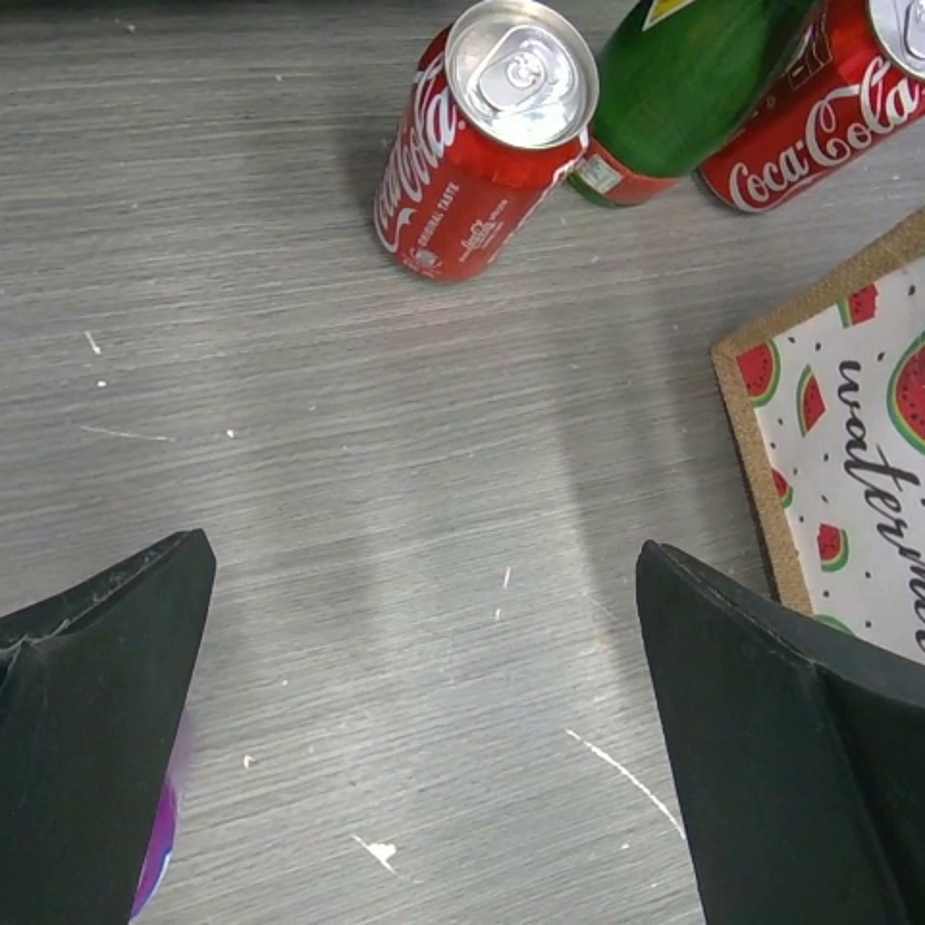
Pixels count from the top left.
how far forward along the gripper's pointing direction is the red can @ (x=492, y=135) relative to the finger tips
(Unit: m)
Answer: 0.154
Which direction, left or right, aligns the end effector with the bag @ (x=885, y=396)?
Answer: right
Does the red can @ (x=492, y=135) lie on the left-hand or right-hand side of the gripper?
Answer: right
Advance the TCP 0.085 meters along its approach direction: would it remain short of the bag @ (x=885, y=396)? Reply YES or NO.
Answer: YES
